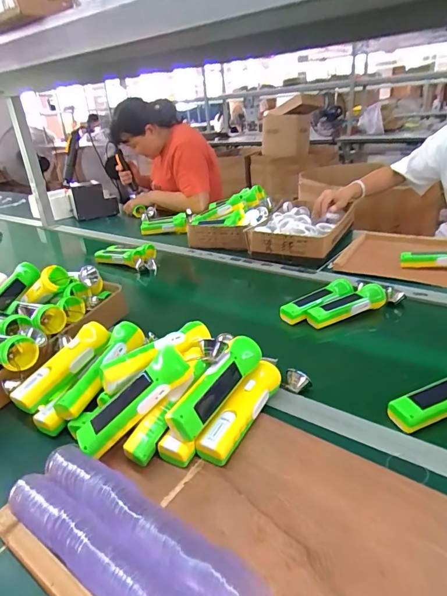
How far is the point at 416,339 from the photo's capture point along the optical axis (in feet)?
2.647

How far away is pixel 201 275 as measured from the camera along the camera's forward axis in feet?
4.153

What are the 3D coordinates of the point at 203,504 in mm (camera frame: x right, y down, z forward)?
(-23, 233, 439)

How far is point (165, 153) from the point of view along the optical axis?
154.2 cm

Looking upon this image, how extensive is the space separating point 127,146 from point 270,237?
0.867 metres

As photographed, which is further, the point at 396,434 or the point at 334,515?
the point at 396,434

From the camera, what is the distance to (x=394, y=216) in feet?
5.401

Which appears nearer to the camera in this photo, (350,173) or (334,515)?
(334,515)

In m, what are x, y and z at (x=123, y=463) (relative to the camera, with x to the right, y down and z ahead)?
(-0.127, 0.210, 0.494)

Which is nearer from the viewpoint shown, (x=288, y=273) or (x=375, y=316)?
(x=375, y=316)

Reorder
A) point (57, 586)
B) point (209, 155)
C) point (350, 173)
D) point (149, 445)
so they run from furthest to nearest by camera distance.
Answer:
point (350, 173) > point (209, 155) > point (149, 445) > point (57, 586)

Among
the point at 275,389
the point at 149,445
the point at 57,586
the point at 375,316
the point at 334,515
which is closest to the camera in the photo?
the point at 57,586

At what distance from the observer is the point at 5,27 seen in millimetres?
580

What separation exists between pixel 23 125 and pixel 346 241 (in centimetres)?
111.5

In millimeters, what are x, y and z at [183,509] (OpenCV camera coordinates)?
(-45, 237, 437)

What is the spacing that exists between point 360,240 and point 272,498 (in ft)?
2.915

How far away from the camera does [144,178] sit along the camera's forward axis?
5.530 ft

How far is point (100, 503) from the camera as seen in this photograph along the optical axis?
0.412m

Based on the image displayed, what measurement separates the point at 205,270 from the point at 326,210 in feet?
1.402

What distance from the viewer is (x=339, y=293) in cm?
81.0

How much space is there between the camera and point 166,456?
47.3 cm

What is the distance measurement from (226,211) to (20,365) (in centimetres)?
78.6

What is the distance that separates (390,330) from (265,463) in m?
0.466
